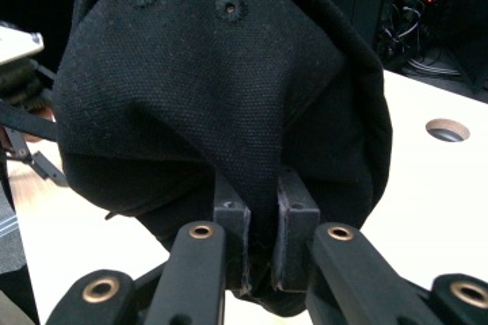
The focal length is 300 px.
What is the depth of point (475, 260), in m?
0.27
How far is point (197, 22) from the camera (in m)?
0.07
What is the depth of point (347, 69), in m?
0.10
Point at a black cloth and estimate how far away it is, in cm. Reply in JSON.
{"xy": [228, 85], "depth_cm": 7.7}
